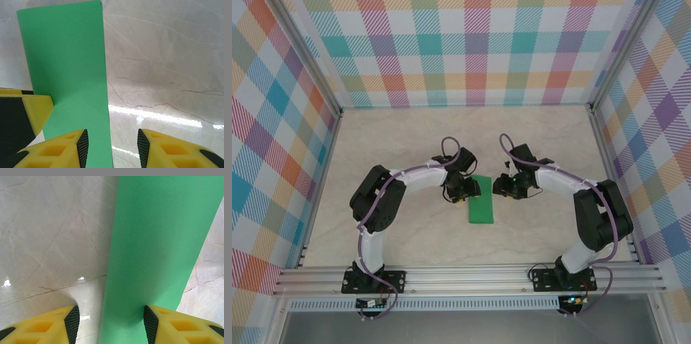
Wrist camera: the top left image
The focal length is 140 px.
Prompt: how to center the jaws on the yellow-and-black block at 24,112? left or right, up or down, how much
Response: Left: 7.0 centimeters / up: 0.5 centimeters

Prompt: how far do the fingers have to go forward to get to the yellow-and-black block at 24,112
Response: About 2.0 centimeters

